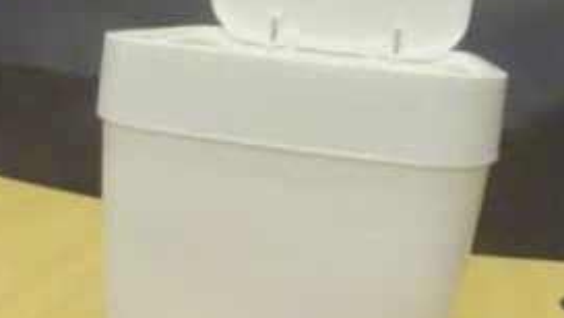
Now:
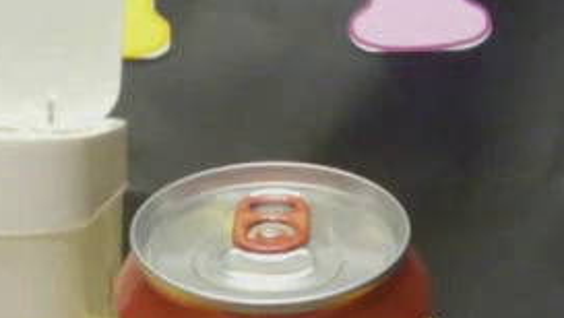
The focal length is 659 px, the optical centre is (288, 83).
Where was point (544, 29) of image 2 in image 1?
out of view
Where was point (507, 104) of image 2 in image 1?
out of view
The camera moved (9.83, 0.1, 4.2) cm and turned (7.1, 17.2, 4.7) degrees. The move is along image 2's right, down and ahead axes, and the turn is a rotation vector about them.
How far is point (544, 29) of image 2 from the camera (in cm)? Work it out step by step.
In image 1: out of view, so can't triangulate
Estimated depth ≈ 76.3 cm
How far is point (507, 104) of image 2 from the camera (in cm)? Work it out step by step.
In image 1: out of view, so can't triangulate
Estimated depth ≈ 76.3 cm
